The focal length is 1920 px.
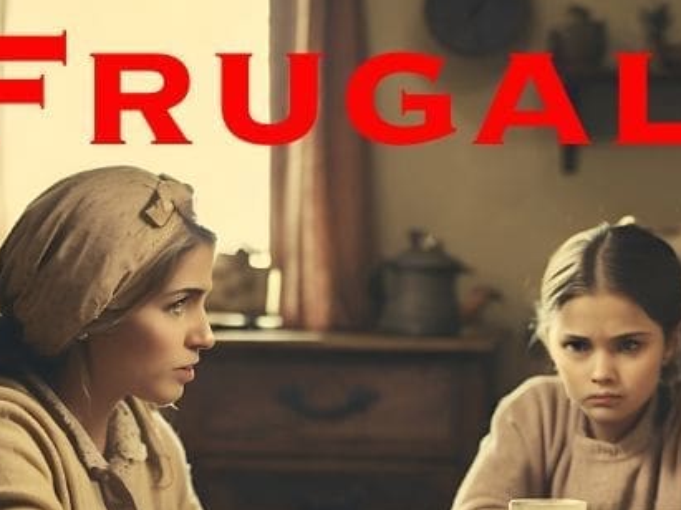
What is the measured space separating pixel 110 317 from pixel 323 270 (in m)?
2.97

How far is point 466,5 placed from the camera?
548cm

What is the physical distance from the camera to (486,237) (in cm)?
552

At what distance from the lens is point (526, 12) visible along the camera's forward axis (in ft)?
17.9

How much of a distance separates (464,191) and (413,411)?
0.82 metres

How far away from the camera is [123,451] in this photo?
256 cm

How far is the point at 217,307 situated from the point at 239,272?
119 mm

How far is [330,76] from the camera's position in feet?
18.1

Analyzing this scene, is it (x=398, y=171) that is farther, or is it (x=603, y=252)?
(x=398, y=171)

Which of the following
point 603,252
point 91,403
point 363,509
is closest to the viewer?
point 91,403

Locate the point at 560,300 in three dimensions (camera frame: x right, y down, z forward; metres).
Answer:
(0.36, 0.07, 3.09)

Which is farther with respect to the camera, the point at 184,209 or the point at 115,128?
the point at 115,128

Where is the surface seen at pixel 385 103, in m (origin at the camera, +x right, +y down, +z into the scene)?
(0.13, -0.44, 5.57)

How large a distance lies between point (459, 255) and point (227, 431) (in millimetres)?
903

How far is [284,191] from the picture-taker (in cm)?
552

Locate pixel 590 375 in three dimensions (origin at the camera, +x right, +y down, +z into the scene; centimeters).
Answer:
(40, 19, 304)

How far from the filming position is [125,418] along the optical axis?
2.60m

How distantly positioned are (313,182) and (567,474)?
96.9 inches

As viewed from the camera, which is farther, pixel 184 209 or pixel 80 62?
pixel 80 62

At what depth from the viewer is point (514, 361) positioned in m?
5.46

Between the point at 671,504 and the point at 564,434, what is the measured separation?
8.9 inches

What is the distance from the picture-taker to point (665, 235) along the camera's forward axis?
5.11 meters

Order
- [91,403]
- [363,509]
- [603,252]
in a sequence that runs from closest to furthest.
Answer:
[91,403] < [603,252] < [363,509]
